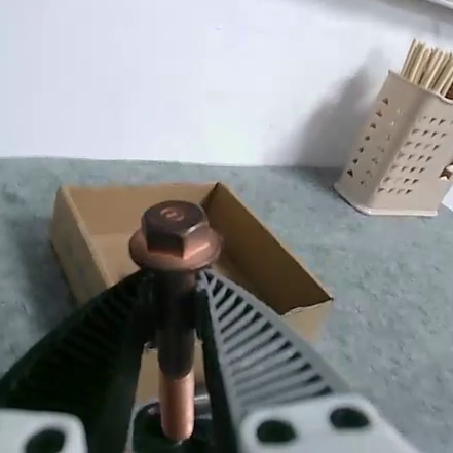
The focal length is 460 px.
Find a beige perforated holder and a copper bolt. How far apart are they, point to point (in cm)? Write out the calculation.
Beige perforated holder: pixel (421, 144), depth ≈ 53.4 cm
Copper bolt: pixel (175, 235), depth ≈ 11.1 cm
Difference in the image plane ≈ 28.0 cm
Depth difference = 53.4 - 11.1 = 42.3 cm
Total distance = sqrt(difference in the image plane^2 + depth difference^2) = sqrt(28.0^2 + 42.3^2) = 50.7 cm
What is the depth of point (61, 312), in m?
0.308
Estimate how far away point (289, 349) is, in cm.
9.5
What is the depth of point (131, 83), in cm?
46.7
